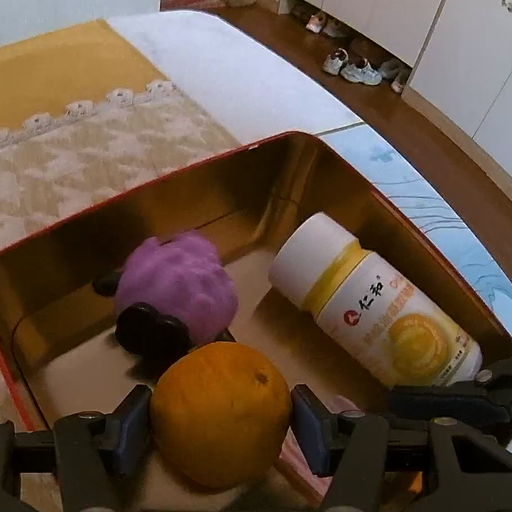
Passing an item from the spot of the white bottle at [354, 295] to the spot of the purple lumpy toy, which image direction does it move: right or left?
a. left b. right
a
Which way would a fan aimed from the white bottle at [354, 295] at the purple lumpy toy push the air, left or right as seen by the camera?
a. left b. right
a
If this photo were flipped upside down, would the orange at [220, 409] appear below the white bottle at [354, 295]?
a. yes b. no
b
